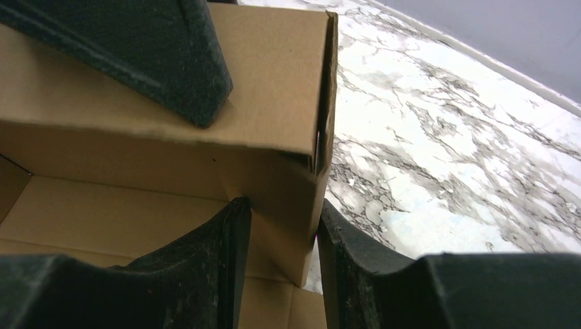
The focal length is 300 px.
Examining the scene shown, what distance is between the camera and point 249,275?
21.8 cm

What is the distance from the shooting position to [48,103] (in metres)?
0.076

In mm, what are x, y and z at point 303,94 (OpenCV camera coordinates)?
(3, -18, 76)

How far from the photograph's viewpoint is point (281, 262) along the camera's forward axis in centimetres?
19.8

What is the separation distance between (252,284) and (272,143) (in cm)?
17.4

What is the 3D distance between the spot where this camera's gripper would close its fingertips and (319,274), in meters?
0.105

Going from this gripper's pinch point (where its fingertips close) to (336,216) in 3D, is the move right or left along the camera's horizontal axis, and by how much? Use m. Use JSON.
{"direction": "right", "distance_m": 0.022}

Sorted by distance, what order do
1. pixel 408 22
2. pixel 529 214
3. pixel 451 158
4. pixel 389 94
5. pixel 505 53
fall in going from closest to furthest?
1. pixel 529 214
2. pixel 451 158
3. pixel 389 94
4. pixel 505 53
5. pixel 408 22

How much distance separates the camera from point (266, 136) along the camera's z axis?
7.0cm

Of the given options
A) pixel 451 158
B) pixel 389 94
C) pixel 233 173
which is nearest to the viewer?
pixel 233 173

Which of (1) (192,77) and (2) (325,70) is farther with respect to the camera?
(2) (325,70)

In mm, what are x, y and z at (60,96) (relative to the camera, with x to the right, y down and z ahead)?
(-61, -18, 77)

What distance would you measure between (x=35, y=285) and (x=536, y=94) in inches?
20.10

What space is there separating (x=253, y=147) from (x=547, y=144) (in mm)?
390

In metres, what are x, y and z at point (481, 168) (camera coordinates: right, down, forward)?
(0.194, 0.002, 0.303)

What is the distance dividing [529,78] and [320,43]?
470 mm

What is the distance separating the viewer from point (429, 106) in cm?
36.6

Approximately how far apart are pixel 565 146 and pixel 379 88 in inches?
8.46

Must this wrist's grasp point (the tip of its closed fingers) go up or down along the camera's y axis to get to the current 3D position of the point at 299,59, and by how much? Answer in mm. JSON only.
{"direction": "up", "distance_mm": 49}

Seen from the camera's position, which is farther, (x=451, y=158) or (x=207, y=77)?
(x=451, y=158)

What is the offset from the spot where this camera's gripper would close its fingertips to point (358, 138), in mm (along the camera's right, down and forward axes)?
(78, -49, 177)

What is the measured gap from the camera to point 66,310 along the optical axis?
34 millimetres

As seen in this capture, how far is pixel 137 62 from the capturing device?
62 millimetres

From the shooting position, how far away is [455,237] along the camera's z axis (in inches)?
9.93

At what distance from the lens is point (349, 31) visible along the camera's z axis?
19.27 inches

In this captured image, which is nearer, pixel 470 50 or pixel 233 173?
pixel 233 173

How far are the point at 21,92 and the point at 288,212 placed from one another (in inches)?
3.58
